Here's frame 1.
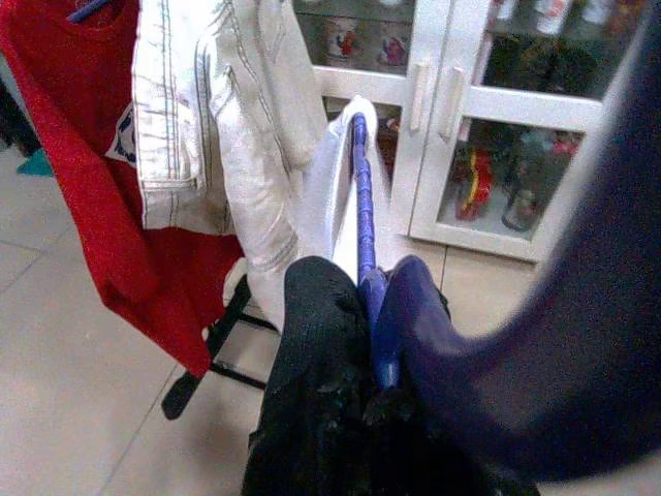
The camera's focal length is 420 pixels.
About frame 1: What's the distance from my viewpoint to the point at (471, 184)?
42 inches

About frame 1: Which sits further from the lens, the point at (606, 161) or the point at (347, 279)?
the point at (347, 279)

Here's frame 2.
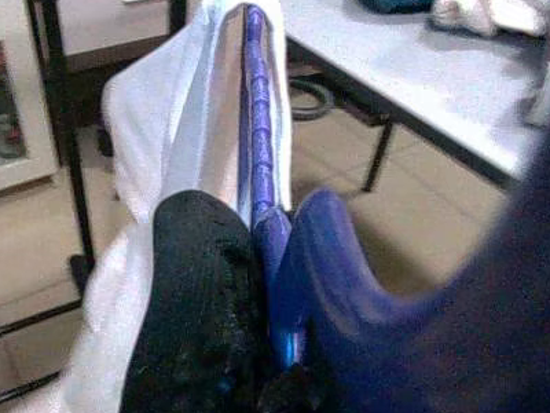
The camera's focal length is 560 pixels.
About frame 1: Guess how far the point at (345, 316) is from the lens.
3 inches

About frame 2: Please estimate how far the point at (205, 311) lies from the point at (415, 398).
1 inch

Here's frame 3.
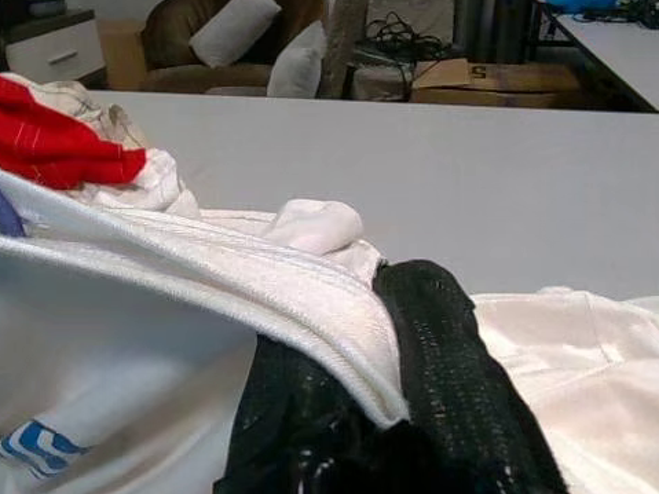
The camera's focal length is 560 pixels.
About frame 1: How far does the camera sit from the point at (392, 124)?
40 inches

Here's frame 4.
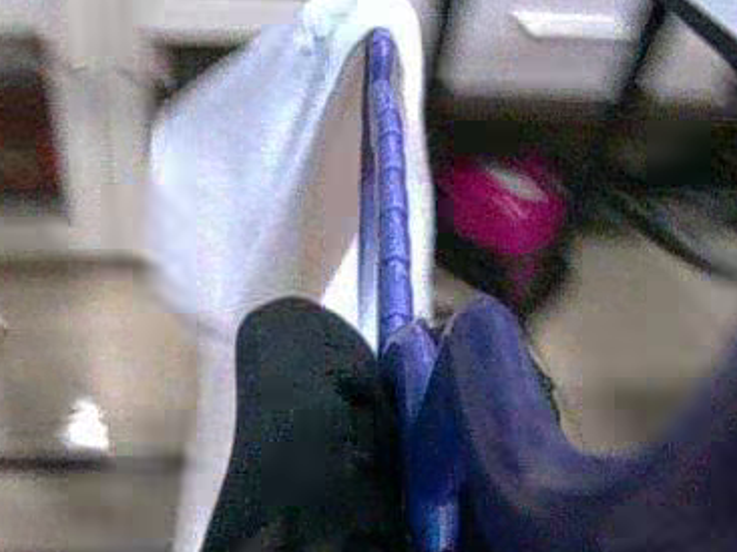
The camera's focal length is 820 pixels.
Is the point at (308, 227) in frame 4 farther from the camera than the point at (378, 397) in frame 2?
yes

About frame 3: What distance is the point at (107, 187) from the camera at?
20 inches

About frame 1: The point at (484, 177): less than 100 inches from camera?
yes

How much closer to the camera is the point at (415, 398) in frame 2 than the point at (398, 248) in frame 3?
16 inches

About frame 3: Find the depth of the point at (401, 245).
19 inches

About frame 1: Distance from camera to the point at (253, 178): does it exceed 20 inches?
no

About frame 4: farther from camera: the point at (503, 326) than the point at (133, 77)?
no

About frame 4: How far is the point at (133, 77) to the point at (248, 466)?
44 inches

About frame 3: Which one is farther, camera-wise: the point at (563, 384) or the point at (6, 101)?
the point at (6, 101)

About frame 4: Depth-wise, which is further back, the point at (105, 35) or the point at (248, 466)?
the point at (105, 35)

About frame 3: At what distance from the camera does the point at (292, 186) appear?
23 inches

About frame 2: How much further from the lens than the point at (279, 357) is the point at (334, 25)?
19 inches

